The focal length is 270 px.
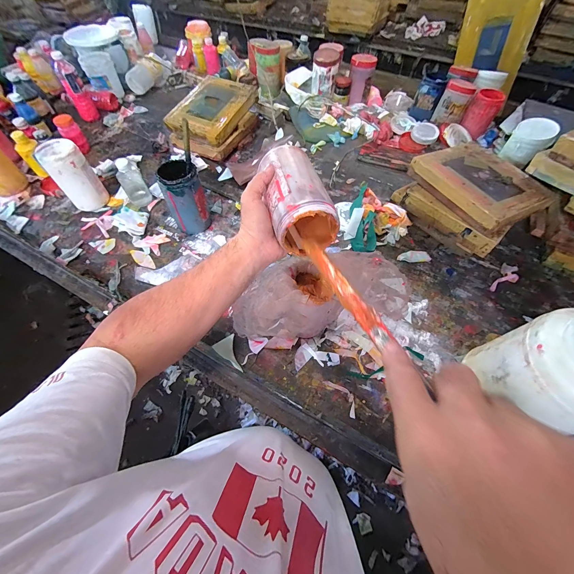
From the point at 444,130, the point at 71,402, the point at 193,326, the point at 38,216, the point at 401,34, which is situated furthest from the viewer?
the point at 401,34

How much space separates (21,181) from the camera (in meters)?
0.82

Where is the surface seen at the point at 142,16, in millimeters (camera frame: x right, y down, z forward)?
(-690, -1288, 1272)

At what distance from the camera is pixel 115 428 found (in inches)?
11.14

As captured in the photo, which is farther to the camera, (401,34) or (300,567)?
(401,34)

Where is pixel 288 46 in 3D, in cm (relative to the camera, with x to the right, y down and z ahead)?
(0.5, -95.0, 105.6)

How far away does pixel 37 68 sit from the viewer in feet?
3.33

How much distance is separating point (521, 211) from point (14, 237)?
129.9 centimetres

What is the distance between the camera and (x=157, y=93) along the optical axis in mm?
1170

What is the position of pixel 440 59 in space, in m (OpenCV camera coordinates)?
(0.743, -1.102, 1.293)

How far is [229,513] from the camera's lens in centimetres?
27.9

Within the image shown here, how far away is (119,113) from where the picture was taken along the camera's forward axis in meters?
1.06

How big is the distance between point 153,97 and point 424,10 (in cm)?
135.8

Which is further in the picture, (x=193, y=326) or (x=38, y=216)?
(x=38, y=216)

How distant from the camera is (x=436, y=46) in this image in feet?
4.32

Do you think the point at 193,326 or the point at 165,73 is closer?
the point at 193,326

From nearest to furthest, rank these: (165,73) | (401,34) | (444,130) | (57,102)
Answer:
(444,130)
(57,102)
(165,73)
(401,34)

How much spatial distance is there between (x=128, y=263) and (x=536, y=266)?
1061mm

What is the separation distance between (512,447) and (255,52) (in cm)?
134.3

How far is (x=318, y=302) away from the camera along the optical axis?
445 millimetres

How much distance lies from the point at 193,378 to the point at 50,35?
5.525ft

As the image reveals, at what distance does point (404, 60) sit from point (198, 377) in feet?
6.45

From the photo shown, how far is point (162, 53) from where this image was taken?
1.37m
